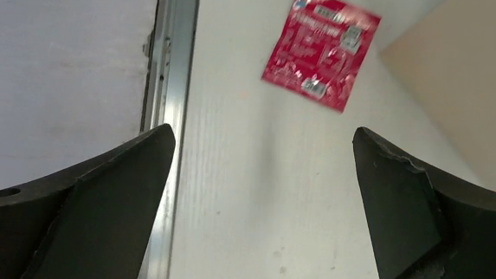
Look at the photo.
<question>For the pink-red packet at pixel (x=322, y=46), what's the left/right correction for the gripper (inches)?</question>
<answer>right by 2.0 in</answer>
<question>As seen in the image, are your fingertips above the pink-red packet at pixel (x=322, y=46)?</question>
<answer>no</answer>
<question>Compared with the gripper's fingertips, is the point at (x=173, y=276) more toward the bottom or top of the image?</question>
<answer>bottom</answer>
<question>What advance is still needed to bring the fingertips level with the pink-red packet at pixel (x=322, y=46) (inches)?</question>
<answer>approx. 6.9 in</answer>
